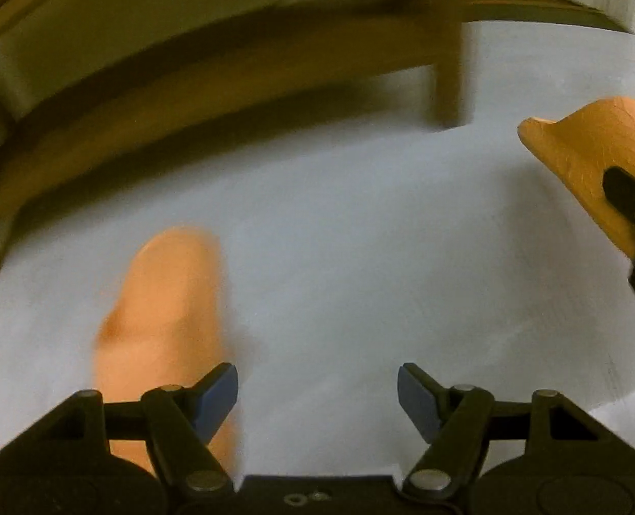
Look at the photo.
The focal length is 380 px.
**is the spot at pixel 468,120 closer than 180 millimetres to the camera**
no

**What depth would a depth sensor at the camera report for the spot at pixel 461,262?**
291 millimetres

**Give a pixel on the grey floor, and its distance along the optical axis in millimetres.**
378,259, 306 millimetres

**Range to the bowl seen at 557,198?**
There isn't a bowl in this view.

